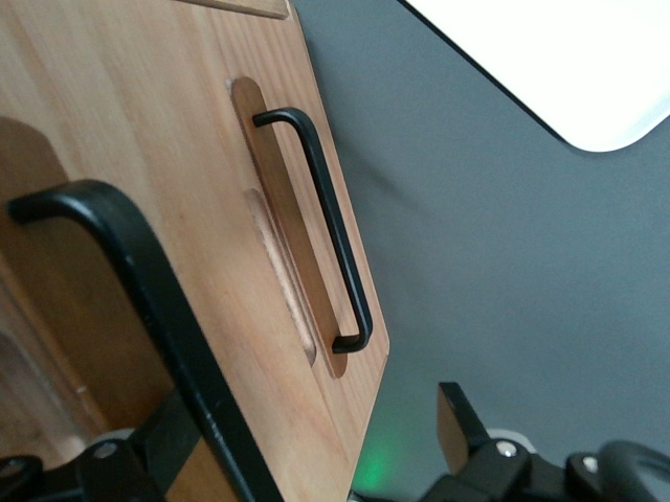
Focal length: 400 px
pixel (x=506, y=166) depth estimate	12.8 inches.
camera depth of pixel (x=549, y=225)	13.2 inches.
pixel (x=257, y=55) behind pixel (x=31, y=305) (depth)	5.6 inches.
